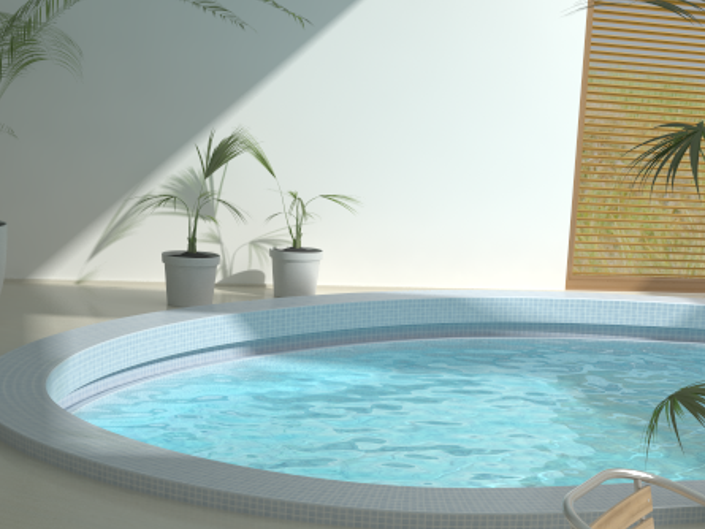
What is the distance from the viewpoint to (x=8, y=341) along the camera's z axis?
881 cm

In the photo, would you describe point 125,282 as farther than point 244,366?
Yes

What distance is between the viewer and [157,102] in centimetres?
1116

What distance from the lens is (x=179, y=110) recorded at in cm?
1120

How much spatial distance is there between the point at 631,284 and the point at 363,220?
257cm

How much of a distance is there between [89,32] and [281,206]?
193cm

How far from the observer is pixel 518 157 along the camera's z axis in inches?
467

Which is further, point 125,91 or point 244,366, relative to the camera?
point 125,91

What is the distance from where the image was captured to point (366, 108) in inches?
453

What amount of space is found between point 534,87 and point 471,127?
0.64m

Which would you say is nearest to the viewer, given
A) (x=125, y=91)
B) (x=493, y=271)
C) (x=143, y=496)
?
(x=143, y=496)

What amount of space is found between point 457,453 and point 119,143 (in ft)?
15.2

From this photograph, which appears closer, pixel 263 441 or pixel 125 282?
pixel 263 441

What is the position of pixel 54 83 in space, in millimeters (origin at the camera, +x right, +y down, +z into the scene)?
(-2190, -1334, 10978)

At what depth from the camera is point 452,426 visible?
323 inches

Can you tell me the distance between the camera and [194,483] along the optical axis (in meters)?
5.70

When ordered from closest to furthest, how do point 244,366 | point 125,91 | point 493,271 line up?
point 244,366, point 125,91, point 493,271

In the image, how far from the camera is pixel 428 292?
11.2 m

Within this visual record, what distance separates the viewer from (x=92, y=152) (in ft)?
36.4

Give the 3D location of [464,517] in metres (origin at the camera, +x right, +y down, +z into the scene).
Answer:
(0.44, 0.99, 5.43)

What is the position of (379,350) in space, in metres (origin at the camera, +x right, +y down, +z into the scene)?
(0.20, 0.64, 10.44)

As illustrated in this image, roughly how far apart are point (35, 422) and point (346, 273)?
5.31 meters

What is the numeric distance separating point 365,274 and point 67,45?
2877 millimetres
